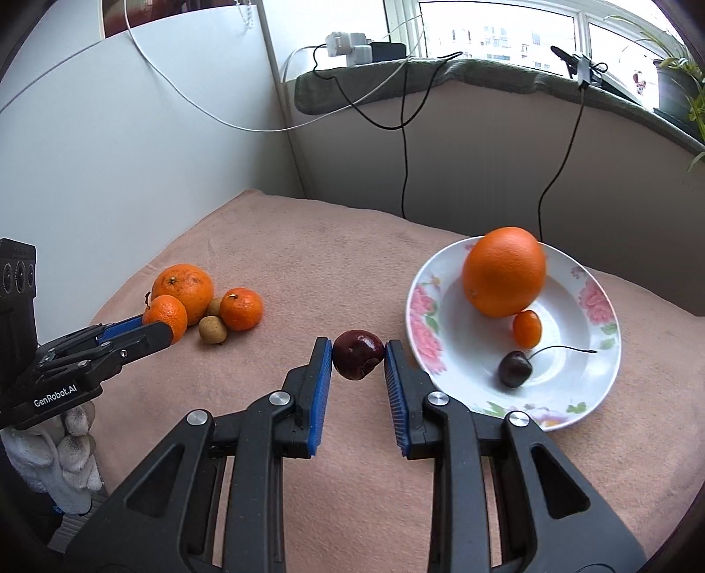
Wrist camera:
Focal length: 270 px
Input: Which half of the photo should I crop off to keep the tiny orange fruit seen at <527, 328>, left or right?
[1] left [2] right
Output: [1] left
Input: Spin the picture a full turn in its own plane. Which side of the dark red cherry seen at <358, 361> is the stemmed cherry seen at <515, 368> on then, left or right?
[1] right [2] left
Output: [1] right
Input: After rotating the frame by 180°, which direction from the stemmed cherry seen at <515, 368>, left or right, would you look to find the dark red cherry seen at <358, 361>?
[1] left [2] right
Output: [2] right
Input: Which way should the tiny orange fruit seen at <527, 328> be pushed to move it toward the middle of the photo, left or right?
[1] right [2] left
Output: [2] left
